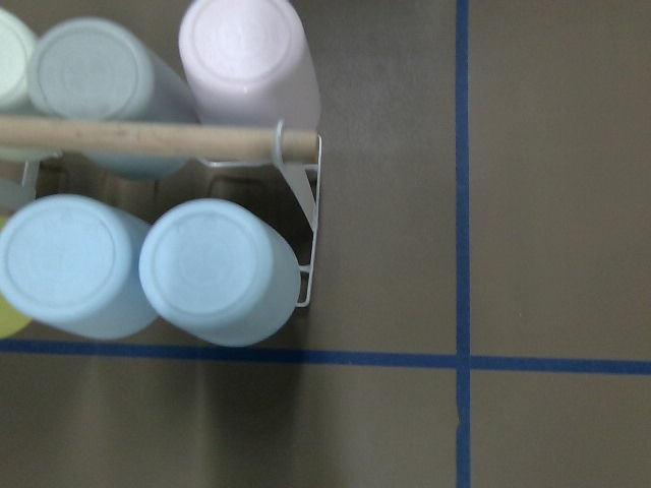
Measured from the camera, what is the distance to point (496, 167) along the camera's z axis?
36.1 cm

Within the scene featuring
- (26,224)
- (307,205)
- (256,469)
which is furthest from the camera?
(256,469)

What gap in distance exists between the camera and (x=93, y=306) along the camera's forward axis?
20.0 cm

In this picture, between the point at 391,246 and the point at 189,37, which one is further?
the point at 391,246

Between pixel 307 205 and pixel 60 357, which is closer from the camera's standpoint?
pixel 307 205

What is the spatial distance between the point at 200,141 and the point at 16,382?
28.4 centimetres

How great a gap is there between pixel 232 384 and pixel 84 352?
115 mm

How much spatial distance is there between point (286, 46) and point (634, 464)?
355 millimetres

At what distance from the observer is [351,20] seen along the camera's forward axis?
384 millimetres

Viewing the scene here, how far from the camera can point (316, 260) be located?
1.164 feet

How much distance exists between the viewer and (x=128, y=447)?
342 millimetres

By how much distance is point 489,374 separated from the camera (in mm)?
339

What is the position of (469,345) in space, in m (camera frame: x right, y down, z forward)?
(0.104, 0.075, 0.342)

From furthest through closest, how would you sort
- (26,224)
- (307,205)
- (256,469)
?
(256,469) → (307,205) → (26,224)

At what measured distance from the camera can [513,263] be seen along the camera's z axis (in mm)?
349

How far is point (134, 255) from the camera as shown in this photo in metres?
0.208

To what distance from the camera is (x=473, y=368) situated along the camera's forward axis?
1.115ft

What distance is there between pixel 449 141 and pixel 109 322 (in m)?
0.271

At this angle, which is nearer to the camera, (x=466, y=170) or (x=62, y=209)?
(x=62, y=209)

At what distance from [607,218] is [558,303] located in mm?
75

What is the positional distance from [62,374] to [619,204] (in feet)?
1.434

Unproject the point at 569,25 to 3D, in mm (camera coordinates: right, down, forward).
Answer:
(194, -174, 375)

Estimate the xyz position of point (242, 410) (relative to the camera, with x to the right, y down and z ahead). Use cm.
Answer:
(-6.1, 12.2, 34.2)
